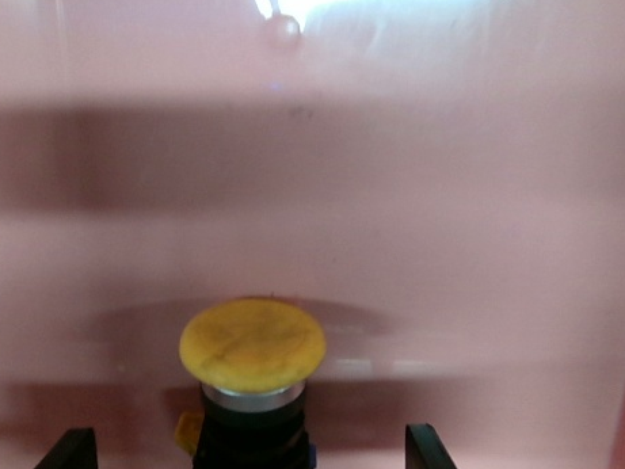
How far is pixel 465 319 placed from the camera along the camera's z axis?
0.539 ft

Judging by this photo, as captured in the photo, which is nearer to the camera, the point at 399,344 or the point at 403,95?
the point at 403,95

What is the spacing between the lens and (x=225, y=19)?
13.7 cm

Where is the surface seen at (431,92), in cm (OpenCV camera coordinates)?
(3.2, -3.8, 14.4)

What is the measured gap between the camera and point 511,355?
16.8 cm

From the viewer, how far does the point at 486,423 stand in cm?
17.6

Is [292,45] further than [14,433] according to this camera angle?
No

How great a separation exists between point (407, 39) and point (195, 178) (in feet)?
0.23

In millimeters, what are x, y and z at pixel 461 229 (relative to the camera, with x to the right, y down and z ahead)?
(43, -1, 156)

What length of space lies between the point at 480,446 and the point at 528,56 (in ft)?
0.41

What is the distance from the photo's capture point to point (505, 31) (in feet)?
0.46

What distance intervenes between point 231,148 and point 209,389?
6.6 centimetres

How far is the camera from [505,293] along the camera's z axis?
16.2 centimetres

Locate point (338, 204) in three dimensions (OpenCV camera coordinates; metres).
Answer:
(0.007, -0.009, 0.152)

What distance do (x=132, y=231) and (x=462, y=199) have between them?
3.81 inches

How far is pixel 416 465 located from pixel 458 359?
0.04 m

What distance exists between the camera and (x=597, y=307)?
0.16 metres

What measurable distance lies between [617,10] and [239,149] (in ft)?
0.34

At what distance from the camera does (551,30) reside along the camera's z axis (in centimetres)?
14.0

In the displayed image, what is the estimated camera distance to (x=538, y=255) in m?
0.16

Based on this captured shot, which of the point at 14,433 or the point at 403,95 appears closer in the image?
the point at 403,95
